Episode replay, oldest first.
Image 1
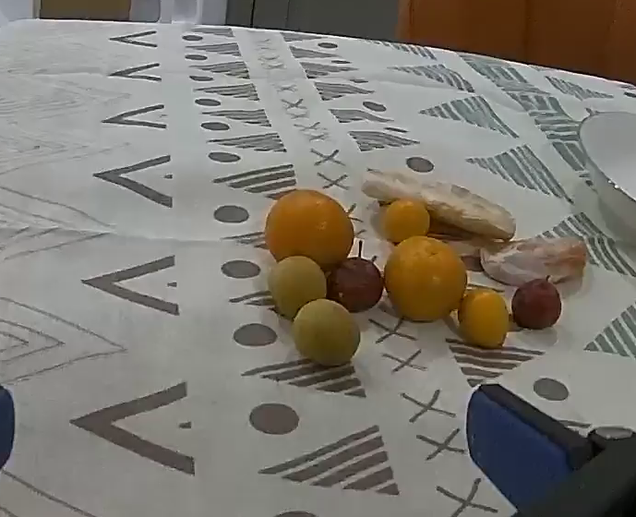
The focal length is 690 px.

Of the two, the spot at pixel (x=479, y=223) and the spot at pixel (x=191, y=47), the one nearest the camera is the spot at pixel (x=479, y=223).
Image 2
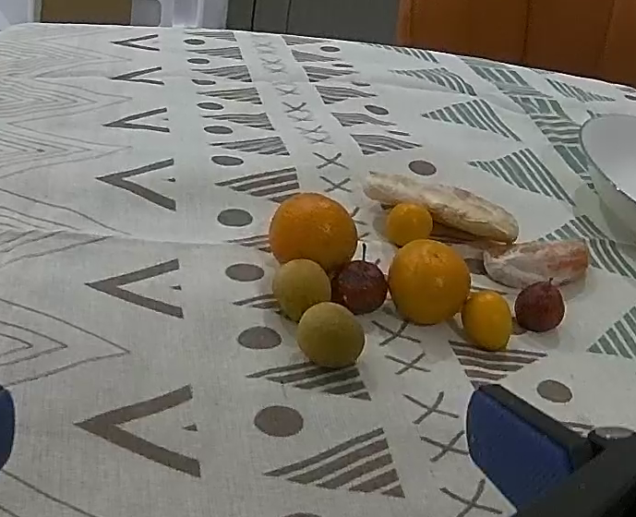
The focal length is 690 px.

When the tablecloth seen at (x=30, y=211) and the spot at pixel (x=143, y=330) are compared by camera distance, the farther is the tablecloth seen at (x=30, y=211).
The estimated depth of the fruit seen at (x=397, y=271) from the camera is 30.7 cm.
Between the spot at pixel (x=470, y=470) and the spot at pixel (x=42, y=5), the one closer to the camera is the spot at pixel (x=470, y=470).
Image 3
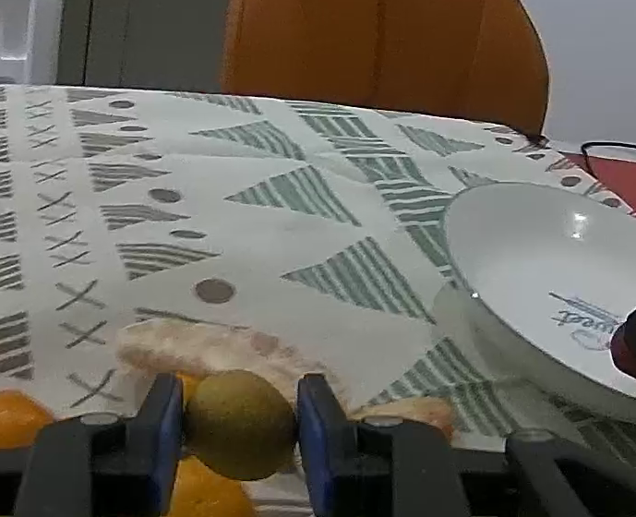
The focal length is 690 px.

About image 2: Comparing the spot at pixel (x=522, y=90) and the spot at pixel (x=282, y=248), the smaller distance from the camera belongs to the spot at pixel (x=282, y=248).
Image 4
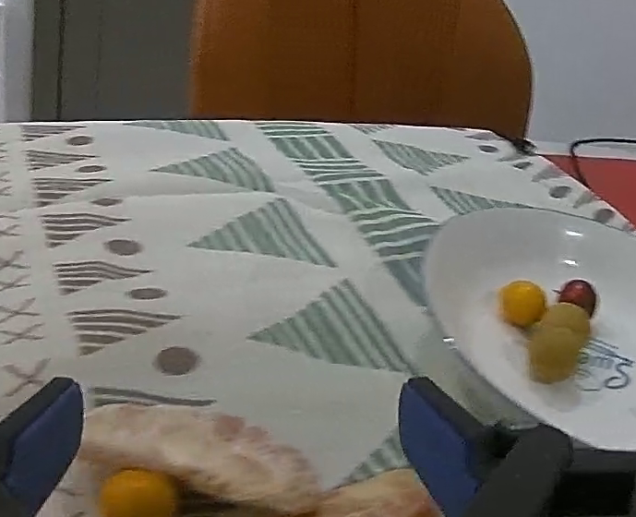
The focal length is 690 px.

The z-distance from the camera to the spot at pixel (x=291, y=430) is 26.7 cm.
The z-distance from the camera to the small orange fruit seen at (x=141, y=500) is 20.7 cm.
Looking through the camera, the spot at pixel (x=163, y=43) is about 161.6 cm away.
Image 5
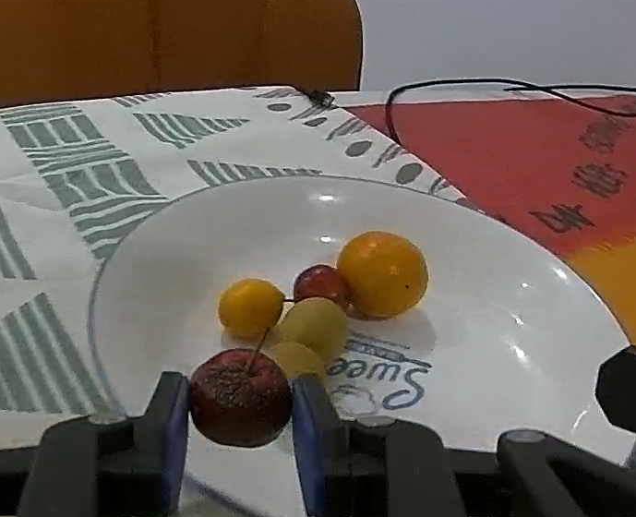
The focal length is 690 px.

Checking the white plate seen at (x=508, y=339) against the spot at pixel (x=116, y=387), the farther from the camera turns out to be the white plate seen at (x=508, y=339).
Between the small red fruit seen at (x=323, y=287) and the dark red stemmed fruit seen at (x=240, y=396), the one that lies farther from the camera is the small red fruit.
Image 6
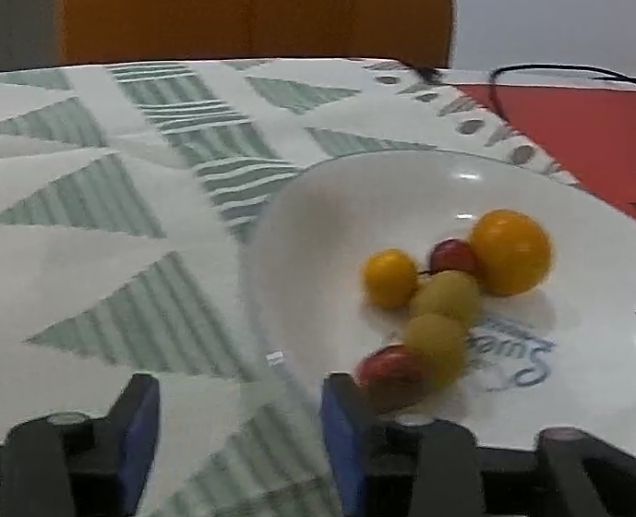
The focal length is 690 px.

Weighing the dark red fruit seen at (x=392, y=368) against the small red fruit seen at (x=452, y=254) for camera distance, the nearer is the dark red fruit.
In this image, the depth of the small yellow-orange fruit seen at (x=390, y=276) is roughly 26.6 cm.
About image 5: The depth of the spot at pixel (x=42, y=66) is 58.8 cm.
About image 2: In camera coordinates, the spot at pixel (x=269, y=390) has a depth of 26.4 cm.
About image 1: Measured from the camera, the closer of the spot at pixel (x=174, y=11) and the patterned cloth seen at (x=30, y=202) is the patterned cloth seen at (x=30, y=202).
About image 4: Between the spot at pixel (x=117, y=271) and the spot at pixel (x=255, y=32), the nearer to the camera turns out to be the spot at pixel (x=117, y=271).
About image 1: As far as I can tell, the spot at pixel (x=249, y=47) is 57.6 cm from the camera.
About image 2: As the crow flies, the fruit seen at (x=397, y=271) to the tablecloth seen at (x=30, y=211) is 18.6 cm.
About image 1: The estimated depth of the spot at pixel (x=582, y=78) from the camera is 68.2 cm.
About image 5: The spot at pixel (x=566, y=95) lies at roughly 69.1 cm from the camera.
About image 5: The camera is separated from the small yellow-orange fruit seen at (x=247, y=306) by 26.3 cm.
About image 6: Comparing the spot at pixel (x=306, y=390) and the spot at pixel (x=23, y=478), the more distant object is the spot at pixel (x=306, y=390).
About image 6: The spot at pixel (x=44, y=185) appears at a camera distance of 30.4 cm.
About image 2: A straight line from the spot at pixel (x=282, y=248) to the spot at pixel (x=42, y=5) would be 159.0 cm long.
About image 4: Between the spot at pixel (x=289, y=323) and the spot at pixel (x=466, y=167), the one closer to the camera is the spot at pixel (x=289, y=323).
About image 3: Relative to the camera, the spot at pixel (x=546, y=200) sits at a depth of 41.7 cm.
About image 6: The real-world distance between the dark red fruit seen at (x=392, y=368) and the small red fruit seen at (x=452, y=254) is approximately 7.2 cm.
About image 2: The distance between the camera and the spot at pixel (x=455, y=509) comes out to 23.0 cm.
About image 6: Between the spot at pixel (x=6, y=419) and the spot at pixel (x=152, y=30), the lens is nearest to the spot at pixel (x=6, y=419).
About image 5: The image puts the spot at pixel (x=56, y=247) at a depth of 30.2 cm.
